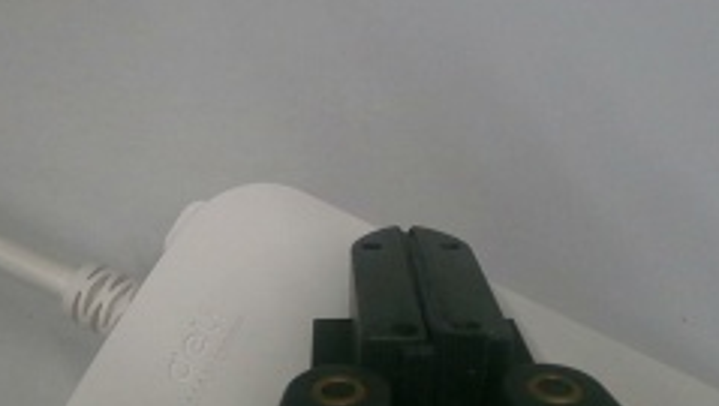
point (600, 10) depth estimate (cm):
18.4
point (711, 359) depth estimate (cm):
14.5
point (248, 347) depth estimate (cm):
11.0
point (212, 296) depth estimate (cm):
11.4
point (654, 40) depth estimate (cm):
18.1
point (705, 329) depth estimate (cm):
14.8
